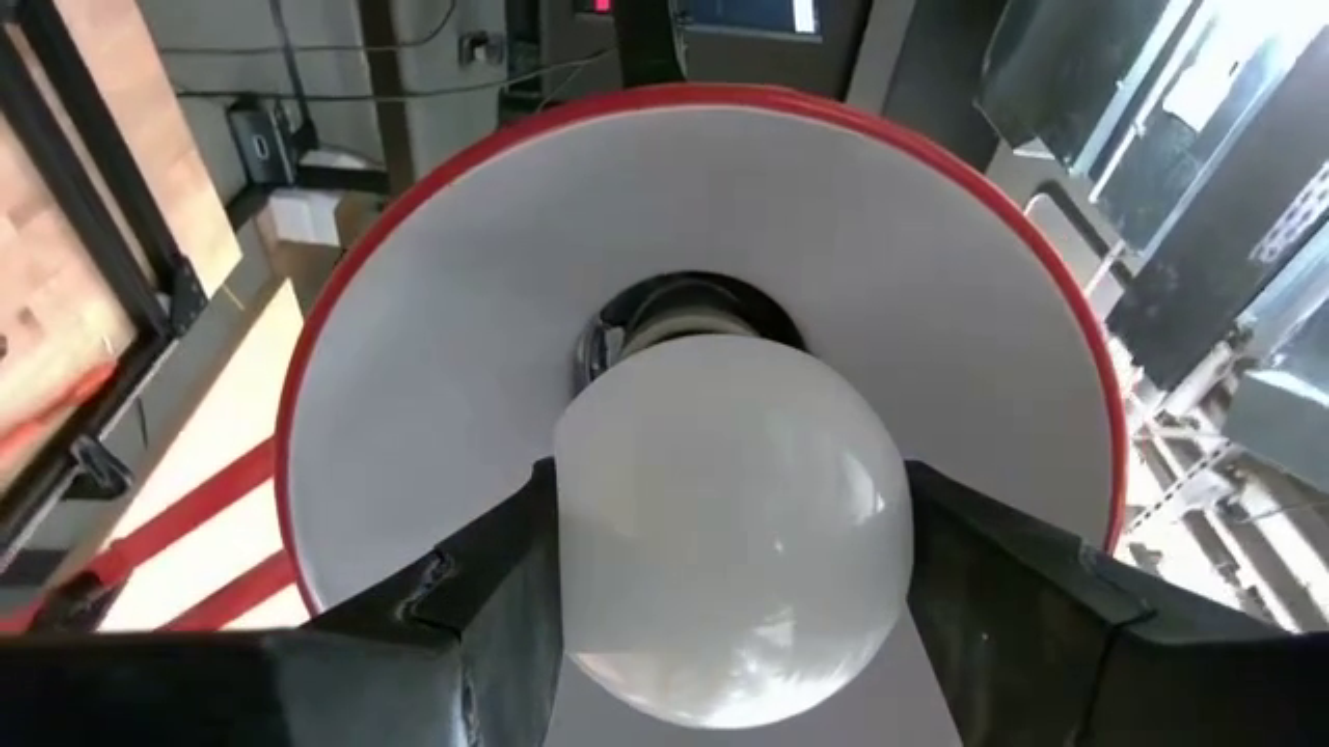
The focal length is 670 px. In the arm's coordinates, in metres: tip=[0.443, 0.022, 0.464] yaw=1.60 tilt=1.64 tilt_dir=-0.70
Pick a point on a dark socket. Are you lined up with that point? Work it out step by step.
Dark socket: pixel (686, 314)
Spot straight below the gripper: (342, 474)
Error right in the picture ≈ 0.006 m
Error up in the picture ≈ -0.029 m (as if seen from straight overhead; perspective puts the point's pixel above the landing spot)
Picture right, in the arm's axes = (cos(yaw), sin(yaw)) = (cos(1.60), sin(1.60)) = (-0.029, 1.000)
Picture up, in the arm's axes = (-sin(yaw), cos(yaw)) = (-1.000, -0.029)
Move = error right × picture right + error up × picture up = 0.006 × (-0.029, 1.000) + (-0.029) × (-1.000, -0.029) = (0.029, 0.007) m
Goal = tip + move = (0.443, 0.022) + (0.029, 0.007) = (0.472, 0.029) m
Length of the move = √(0.029² + 0.007²) = 0.030 m
Lined up (within 0.02 m)? 0.030 ≥ 0.02, so no
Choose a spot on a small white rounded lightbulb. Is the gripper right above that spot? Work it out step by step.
Small white rounded lightbulb: pixel (731, 528)
Spot straight below the gripper: (342, 474)
Error right in the picture ≈ 0.021 m
Error up in the picture ≈ 0.011 m (as if seen from straight overhead; perspective puts the point's pixel below the landing spot)
Picture right, in the arm's axes = (cos(yaw), sin(yaw)) = (cos(1.60), sin(1.60)) = (-0.029, 1.000)
Picture up, in the arm's axes = (-sin(yaw), cos(yaw)) = (-1.000, -0.029)
Move = error right × picture right + error up × picture up = 0.021 × (-0.029, 1.000) + 0.011 × (-1.000, -0.029) = (-0.012, 0.021) m
Goal = tip + move = (0.443, 0.022) + (-0.012, 0.021) = (0.431, 0.043) m
Length of the move = √((-0.012)² + 0.021²) = 0.024 m
Lined up (within 0.02 m)? 0.024 ≥ 0.02, so no
